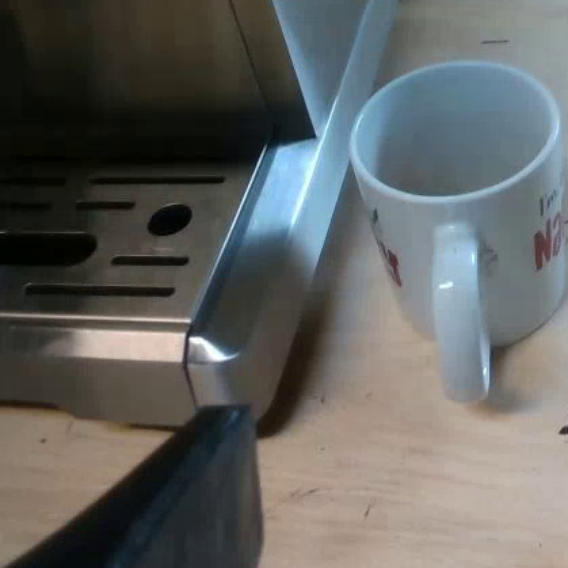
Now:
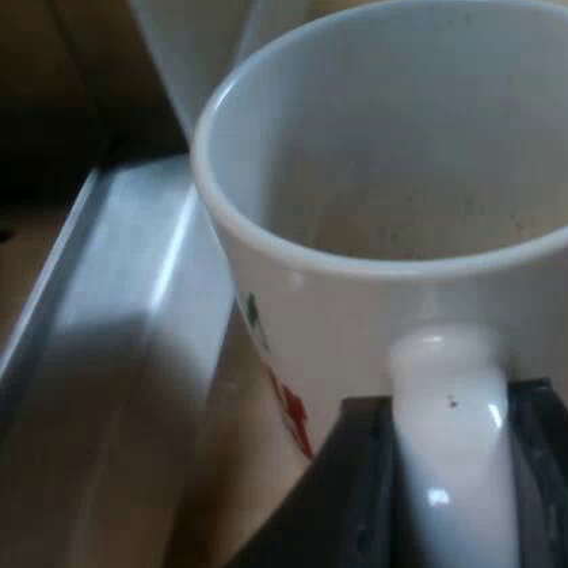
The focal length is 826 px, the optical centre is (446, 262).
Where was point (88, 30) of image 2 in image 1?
[266, 75]
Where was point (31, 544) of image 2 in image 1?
[243, 320]
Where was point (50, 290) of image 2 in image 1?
[245, 209]
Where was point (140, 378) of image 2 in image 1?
[288, 255]
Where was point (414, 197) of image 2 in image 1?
[429, 172]
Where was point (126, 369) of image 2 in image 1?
[282, 250]
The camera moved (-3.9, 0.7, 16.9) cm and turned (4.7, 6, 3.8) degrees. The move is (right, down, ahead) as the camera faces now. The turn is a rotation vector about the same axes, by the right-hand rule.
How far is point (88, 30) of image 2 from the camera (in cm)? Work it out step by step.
Same point in image 1: (266, 75)
Lens distortion: small
Corrected for the turn = (266, 75) rotated by (-4.7, -6, -3.8) degrees = (166, 156)
Shift in y = 156 - 30 = 126 px
Pixels from centre = 156 - 262 = -106 px
Depth = (focal length * move down - pixels from centre * move ahead) / shift = (826 * 0.7 - (-106) * 16.9) / 126 = (578.2 - (-1791.4)) / 126 = 2369.6 / 126 = 18.8 cm
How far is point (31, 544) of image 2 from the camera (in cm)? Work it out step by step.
Same point in image 1: (243, 320)
Lens distortion: small
Corrected for the turn = (243, 320) rotated by (-4.7, -6, -3.8) degrees = (153, 409)
Shift in y = 409 - 544 = -135 px
Pixels from centre = 409 - 262 = 147 px
Depth = (focal length * move down - pixels from centre * move ahead) / shift = (826 * 0.7 - 147 * 16.9) / (-135) = (578.2 - 2484.3) / (-135) = -1906.1 / (-135) = 14.1 cm
